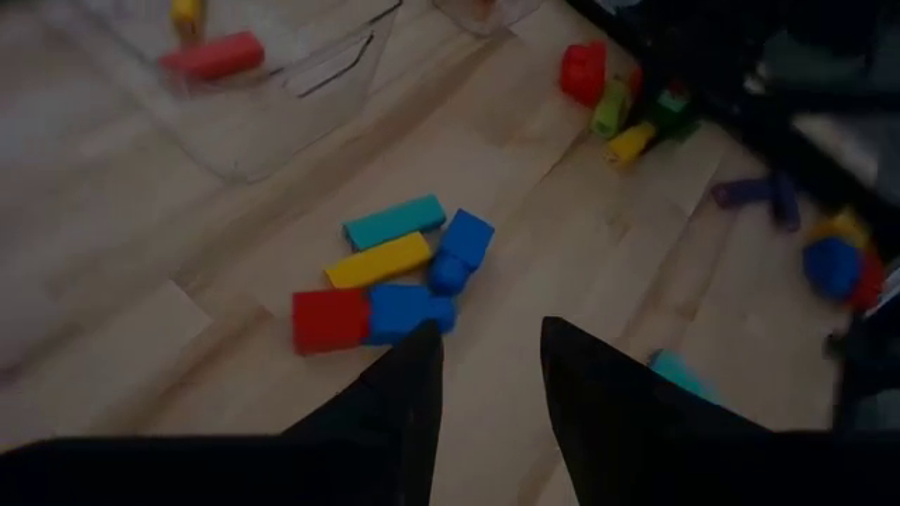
If the red block seen at (332, 311) is the target, is a rightward correction in the camera view the wrong move?
yes
Trimming the image upward from its lower edge, which of the red block seen at (332, 311) or the small blue block seen at (467, 234) is the last to be trimmed off?
the small blue block
